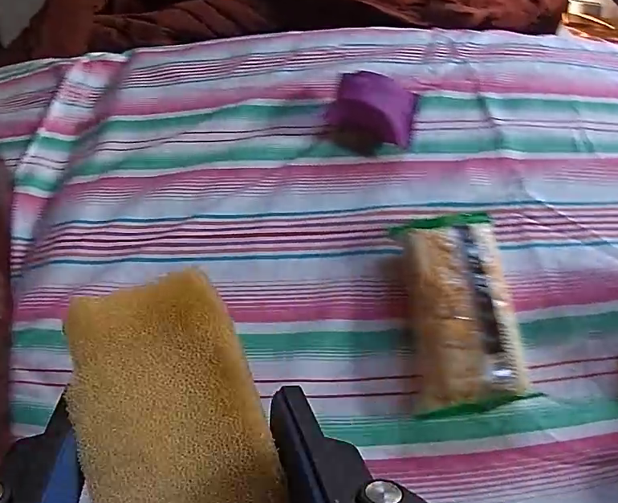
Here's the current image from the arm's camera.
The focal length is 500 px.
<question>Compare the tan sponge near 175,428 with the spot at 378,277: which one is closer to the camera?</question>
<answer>the tan sponge near 175,428</answer>
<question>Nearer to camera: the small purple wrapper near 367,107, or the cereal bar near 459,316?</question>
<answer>the cereal bar</answer>
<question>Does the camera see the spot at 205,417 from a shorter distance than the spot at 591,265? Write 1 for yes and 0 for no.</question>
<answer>1</answer>
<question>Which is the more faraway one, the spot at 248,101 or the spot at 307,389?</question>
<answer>the spot at 248,101</answer>
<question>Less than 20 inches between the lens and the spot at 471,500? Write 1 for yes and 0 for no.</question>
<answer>1</answer>
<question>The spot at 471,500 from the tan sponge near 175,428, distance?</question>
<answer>5.7 inches</answer>
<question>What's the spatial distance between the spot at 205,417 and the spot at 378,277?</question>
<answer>6.5 inches</answer>
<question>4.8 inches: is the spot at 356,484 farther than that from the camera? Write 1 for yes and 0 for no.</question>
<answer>0</answer>
